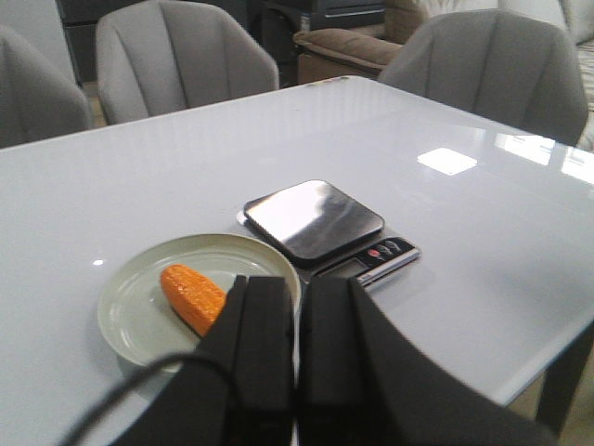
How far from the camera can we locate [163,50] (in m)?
1.24

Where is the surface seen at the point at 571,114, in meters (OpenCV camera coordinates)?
(0.604, -0.193, 1.014)

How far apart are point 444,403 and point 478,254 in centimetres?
54.2

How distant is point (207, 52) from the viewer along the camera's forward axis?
1.28 m

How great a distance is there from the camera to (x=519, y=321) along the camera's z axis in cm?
47.0

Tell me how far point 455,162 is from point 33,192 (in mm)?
675

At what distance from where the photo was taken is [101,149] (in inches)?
32.09

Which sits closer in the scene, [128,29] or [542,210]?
[542,210]

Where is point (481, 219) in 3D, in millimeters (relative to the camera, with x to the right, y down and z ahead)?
(253, 24, 632)

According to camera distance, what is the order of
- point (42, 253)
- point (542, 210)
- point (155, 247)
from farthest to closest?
1. point (542, 210)
2. point (42, 253)
3. point (155, 247)

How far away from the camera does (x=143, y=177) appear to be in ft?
2.39

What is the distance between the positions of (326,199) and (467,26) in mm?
813

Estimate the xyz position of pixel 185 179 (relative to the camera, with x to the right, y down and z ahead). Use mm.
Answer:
(-178, -36, 722)

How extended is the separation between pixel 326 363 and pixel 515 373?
40.4 centimetres

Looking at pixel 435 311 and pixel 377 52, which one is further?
pixel 377 52

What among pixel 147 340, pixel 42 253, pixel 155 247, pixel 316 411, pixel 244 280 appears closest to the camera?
pixel 316 411

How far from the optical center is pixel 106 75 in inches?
43.16

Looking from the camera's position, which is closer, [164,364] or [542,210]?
[164,364]

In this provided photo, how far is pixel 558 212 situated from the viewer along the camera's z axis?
651mm

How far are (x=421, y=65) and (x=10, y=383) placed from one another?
43.94 inches

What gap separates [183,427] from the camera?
6.2cm

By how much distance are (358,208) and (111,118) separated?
76.6 centimetres

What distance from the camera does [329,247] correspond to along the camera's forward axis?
51.1 cm
